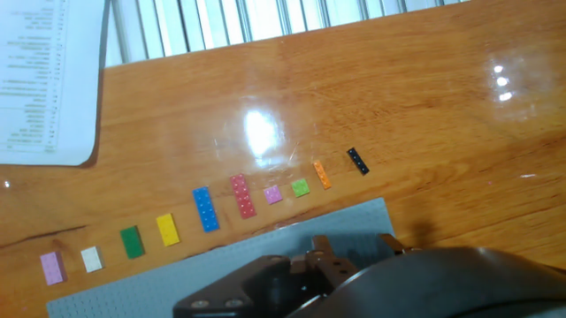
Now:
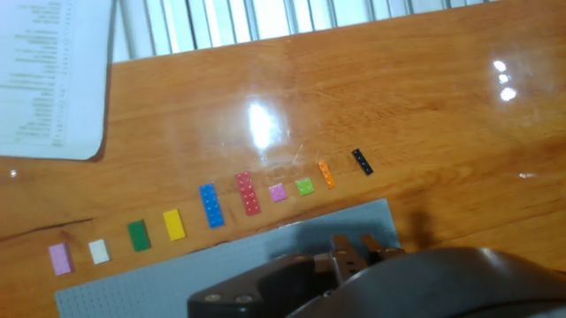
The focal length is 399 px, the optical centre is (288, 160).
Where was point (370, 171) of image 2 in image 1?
[366, 171]
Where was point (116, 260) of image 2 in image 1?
[109, 267]
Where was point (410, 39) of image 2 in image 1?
[403, 37]
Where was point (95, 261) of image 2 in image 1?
[88, 270]
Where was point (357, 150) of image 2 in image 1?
[353, 149]
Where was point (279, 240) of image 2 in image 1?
[276, 243]
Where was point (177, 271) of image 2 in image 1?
[172, 277]
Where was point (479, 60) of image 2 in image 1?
[474, 56]
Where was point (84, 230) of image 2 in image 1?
[76, 237]
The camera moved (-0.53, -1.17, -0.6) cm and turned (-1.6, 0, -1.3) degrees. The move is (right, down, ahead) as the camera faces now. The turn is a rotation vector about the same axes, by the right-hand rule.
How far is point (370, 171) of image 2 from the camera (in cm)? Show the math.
Match in image 1: (366, 171)
Lens distortion: small
Without the rotation = (366, 171) rotated by (1.6, 0, 1.3) degrees = (366, 162)
Disparity in y = 162 − 171 = -9 px, too small to triangulate
Estimated depth ≈ 45.0 cm
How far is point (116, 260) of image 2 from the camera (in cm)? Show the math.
Match in image 1: (109, 267)
Lens distortion: small
Without the rotation = (109, 267) rotated by (1.6, 0, 1.3) degrees = (108, 251)
Disparity in y = 251 − 260 = -9 px, too small to triangulate
Estimated depth ≈ 44.5 cm
